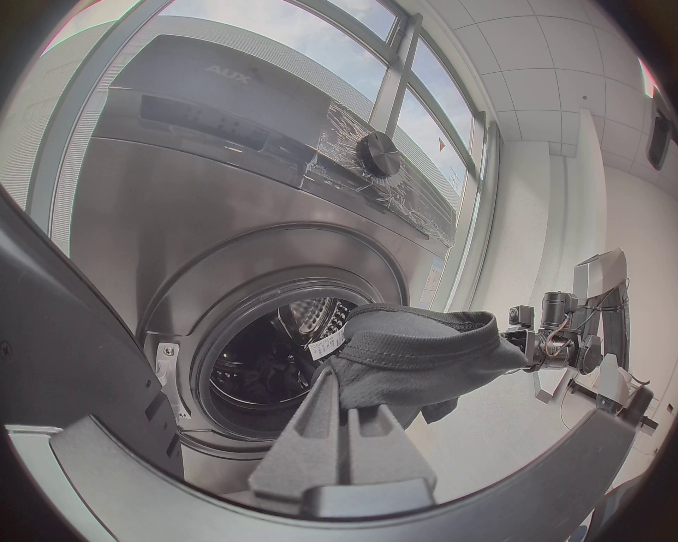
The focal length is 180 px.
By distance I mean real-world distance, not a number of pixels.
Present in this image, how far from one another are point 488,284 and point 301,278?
246.9 centimetres

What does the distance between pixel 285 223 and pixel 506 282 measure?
98.90 inches

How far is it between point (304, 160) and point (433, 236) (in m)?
0.279

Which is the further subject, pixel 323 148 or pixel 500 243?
pixel 500 243

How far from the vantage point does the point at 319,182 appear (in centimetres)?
17.8

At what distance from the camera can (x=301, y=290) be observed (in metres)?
0.209

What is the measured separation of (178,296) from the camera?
137mm

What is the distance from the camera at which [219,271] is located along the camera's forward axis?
0.514 feet

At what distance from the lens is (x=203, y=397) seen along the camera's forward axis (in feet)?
0.561

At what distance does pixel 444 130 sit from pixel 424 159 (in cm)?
49.3

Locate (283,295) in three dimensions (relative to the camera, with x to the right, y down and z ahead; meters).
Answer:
(-0.061, 0.028, 0.198)

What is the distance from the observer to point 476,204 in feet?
5.852

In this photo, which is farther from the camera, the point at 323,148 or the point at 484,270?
the point at 484,270

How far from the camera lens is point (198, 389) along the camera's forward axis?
0.543ft

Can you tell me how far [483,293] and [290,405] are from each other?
7.942ft

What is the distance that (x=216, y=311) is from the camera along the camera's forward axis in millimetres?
164

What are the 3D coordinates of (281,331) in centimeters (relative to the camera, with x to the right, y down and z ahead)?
(-18.1, 19.2, 55.2)

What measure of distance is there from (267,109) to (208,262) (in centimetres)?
14.8

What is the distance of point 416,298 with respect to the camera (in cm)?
36.2

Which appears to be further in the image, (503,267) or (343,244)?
(503,267)

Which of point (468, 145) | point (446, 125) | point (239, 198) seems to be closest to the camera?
point (239, 198)

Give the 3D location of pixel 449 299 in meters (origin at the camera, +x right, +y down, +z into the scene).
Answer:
(1.260, 0.328, 1.890)

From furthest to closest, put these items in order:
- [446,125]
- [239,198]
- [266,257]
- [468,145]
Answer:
[468,145] → [446,125] → [266,257] → [239,198]
